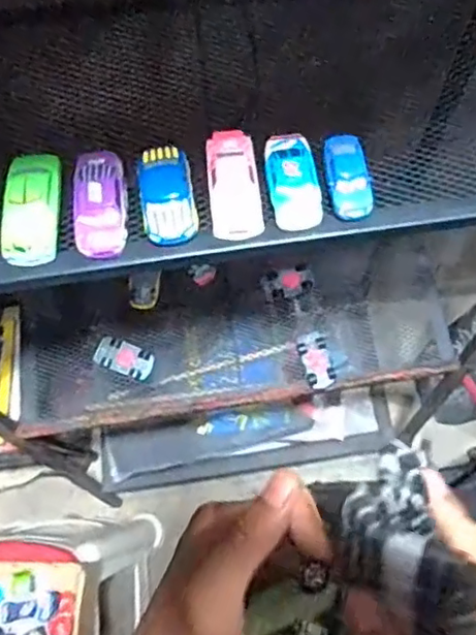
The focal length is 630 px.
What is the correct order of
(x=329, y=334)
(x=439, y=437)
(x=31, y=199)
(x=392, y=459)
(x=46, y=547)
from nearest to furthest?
(x=392, y=459) → (x=31, y=199) → (x=46, y=547) → (x=329, y=334) → (x=439, y=437)

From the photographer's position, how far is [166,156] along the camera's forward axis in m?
0.451

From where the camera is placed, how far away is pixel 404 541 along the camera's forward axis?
0.738 ft

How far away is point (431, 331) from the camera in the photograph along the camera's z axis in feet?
4.487

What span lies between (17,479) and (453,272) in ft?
3.278

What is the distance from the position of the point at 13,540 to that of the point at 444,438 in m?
0.908

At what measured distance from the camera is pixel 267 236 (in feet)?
1.471

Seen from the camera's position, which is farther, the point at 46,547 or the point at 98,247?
the point at 46,547

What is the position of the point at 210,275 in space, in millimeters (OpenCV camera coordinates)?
(-37, -59, 849)

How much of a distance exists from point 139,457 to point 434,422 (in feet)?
2.230

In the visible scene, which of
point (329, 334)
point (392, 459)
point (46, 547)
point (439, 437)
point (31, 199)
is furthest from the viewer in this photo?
point (439, 437)

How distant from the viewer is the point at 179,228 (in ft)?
1.439

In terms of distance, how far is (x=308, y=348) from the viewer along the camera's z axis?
2.607 ft

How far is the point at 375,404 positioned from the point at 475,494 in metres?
0.396

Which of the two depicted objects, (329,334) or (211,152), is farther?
(329,334)

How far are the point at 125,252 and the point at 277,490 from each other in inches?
9.39

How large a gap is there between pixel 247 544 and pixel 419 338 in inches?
47.11

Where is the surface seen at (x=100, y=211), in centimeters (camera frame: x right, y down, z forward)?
(-9.5, -7.5, 43.9)

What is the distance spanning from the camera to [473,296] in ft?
4.258

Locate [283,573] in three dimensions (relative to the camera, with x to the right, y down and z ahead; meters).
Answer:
(0.020, 0.105, 0.274)

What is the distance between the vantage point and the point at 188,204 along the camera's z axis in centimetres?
44.0

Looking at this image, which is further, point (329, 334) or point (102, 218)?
point (329, 334)

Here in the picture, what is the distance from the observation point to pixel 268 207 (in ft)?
1.480
